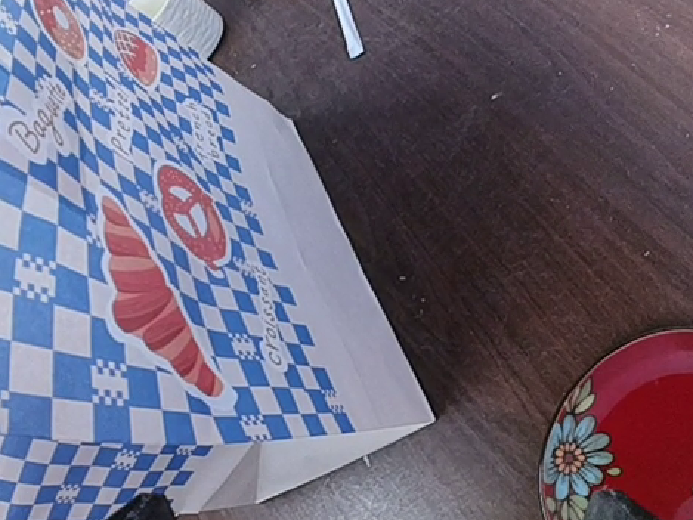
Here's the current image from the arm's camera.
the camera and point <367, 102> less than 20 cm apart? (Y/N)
N.
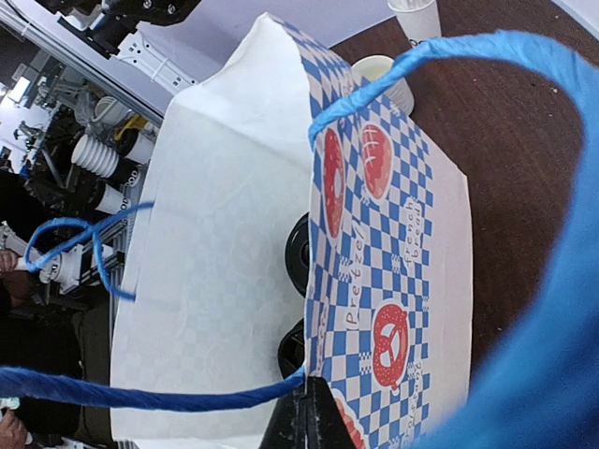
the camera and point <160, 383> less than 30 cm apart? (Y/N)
Y.
